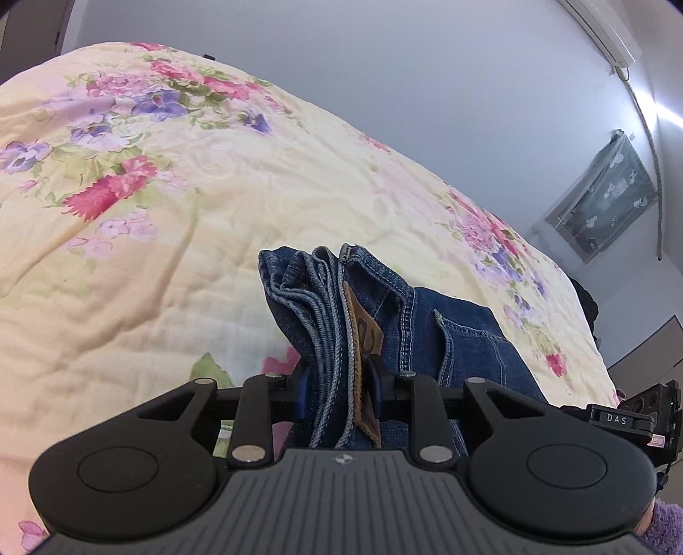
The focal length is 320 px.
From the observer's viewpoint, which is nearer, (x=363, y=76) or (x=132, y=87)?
(x=132, y=87)

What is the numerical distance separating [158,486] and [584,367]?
883 mm

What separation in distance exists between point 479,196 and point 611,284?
1947 mm

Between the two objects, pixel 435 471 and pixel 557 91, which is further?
pixel 557 91

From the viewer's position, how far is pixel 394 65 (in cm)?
146.9

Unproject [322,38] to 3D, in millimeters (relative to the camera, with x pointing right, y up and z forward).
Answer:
(-112, 1370, 1381)

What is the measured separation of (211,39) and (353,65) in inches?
34.85

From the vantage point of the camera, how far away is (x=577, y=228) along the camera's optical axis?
2.053 m

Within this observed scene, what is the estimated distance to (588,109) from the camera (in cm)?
141.4

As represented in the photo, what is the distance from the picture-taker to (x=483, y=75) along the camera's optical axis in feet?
4.705

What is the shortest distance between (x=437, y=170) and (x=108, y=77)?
1.887m

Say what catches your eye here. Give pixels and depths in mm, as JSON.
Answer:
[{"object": "wall", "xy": [427, 86], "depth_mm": 1533}, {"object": "floral quilt", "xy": [171, 239], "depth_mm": 251}, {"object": "bunched jeans", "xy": [342, 308], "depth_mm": 152}]

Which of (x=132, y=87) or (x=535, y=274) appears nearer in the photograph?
(x=132, y=87)

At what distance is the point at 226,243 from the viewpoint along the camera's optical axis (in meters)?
0.290

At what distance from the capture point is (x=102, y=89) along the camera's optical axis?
1.043 feet

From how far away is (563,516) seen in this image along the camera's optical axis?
0.112 feet

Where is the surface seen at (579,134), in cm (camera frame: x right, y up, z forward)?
(162.4, 103.6, 155.1)

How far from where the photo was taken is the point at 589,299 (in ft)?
6.757
